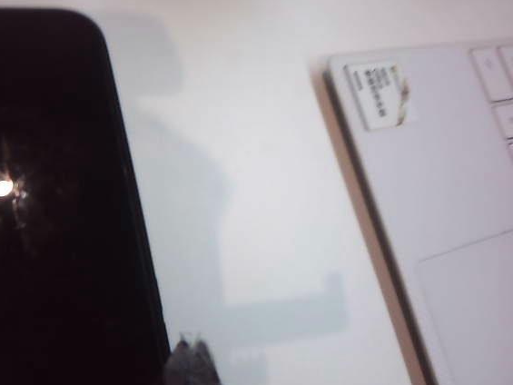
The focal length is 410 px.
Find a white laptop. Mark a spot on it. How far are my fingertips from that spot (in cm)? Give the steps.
Where the fingertips would meet: pixel (189, 346), depth: about 9.6 cm
White laptop: pixel (440, 205), depth: about 17.5 cm
Forward = object depth - fingertip depth = 17.5 - 9.6 = 7.9 cm
Right of the fingertips: about 9.9 cm
Down from the fingertips: about -2.9 cm
Distance = sqrt(forward^2 + right^2 + down^2) = sqrt(7.9^2 + 9.9^2 + (-2.9)^2) = 13.0 cm
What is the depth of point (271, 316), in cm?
14.7
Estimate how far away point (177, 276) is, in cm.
14.0
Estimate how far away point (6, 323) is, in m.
0.114
